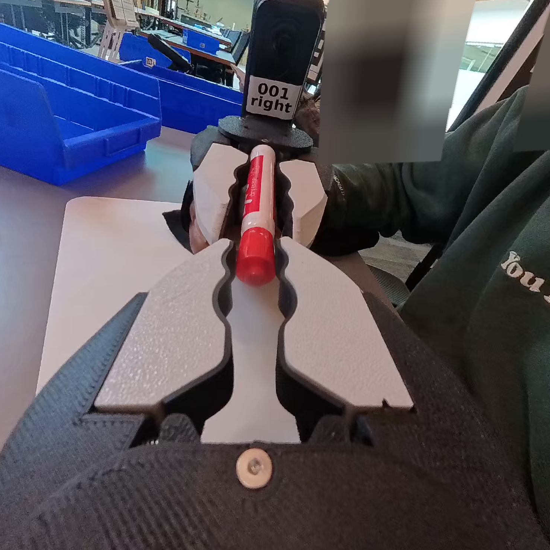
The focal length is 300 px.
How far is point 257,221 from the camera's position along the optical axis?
0.143 m

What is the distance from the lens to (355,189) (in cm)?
37.0

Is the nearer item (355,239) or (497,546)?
(497,546)

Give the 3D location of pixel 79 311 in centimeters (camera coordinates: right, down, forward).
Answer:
(-13.7, 2.5, 20.3)

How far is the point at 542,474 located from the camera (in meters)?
0.213

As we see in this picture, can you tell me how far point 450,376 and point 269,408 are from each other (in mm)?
144

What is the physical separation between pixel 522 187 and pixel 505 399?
17.4 centimetres

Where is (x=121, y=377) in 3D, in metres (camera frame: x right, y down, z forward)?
(-0.035, 0.023, 0.067)

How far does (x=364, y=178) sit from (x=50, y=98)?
19.17 inches

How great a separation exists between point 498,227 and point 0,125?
1.573 ft

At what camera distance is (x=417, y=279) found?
67.9 cm

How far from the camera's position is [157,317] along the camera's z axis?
0.084 meters

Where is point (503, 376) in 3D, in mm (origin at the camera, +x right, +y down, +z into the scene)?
(176, 78, 250)

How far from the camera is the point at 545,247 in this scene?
237 mm

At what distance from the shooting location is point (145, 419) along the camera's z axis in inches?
2.39

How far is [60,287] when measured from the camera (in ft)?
0.698

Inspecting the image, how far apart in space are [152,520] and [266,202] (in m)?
0.135

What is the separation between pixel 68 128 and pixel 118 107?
83 mm

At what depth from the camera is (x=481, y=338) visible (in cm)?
27.1

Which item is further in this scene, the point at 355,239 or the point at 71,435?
the point at 355,239
